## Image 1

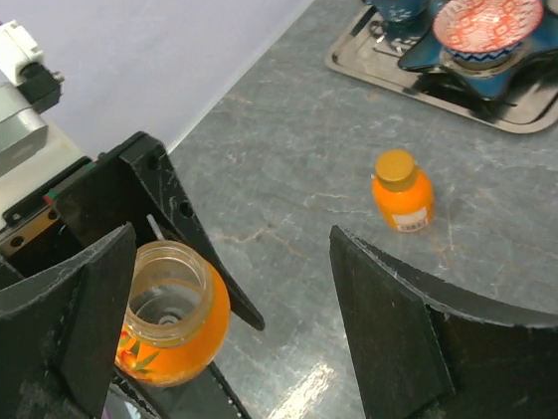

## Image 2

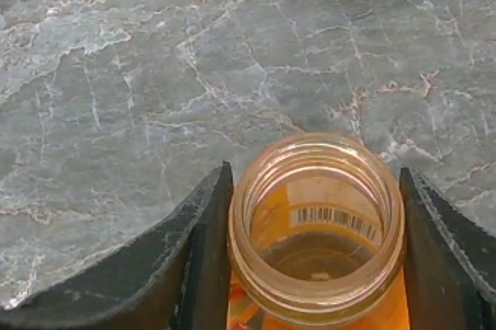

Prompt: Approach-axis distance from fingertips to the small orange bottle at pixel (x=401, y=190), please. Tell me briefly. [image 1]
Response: About 17.5 centimeters.

